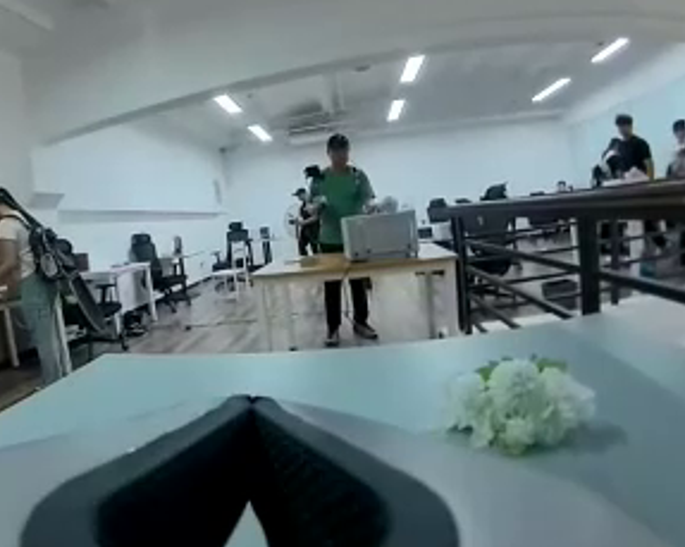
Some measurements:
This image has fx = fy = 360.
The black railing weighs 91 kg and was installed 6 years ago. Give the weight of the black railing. 91 kg
Determine whether the point at (471, 421) or the point at (103, 82) is closer to the camera. The point at (471, 421) is nearer the lens.
How far is the point at (409, 280) from me, looking through this camera? Roughly 5.31 meters.
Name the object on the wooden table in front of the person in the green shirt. A silver-grey box-shaped appliance
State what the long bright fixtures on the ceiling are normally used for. They are used to light up the room.
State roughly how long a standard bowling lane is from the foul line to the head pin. It is about 18.3 metres, or 60 feet, long.
What's the range from the camera to the flowers near (521, 404)? Estimated at 0.39 meters.
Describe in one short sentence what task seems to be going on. A gripper is facing a bunch of white flowers on a table, perhaps about to pick it up.
